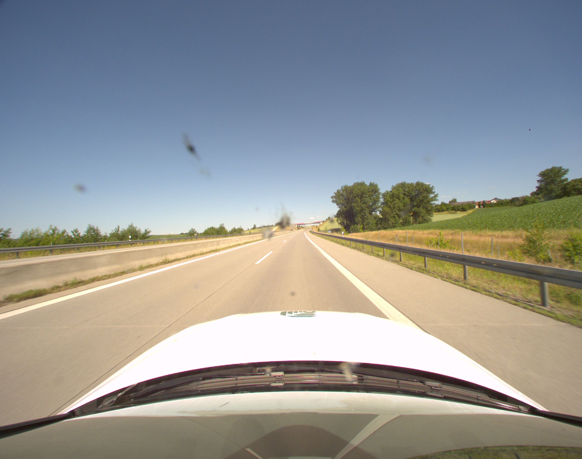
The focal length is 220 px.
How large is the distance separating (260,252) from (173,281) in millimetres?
8737

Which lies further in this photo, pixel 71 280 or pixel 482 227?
pixel 482 227

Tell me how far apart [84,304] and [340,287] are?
19.3ft

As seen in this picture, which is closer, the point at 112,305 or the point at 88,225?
the point at 112,305

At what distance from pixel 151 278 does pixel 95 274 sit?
174 centimetres

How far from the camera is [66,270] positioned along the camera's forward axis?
6.31m

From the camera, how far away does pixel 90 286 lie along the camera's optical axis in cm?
639

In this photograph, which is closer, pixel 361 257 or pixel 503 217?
pixel 361 257

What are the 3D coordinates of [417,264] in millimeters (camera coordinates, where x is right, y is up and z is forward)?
(5160, -1515, 9147)

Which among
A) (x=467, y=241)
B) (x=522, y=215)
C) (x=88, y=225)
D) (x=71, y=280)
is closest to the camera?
(x=71, y=280)

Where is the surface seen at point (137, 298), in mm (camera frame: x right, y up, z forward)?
(-3596, -1592, 4965)

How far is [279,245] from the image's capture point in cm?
2221

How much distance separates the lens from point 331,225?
40.6m

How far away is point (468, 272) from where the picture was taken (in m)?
7.56

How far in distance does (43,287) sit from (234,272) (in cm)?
490

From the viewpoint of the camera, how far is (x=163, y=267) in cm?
960

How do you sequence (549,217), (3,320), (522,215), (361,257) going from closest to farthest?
(3,320), (361,257), (549,217), (522,215)

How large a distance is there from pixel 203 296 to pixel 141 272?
4919 mm

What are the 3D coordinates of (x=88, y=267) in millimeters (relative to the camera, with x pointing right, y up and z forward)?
(-6619, -1244, 6989)

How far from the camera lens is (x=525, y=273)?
460 cm

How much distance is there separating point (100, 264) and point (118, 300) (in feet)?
12.0

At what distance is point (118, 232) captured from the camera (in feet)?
101

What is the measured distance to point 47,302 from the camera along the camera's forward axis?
483 cm
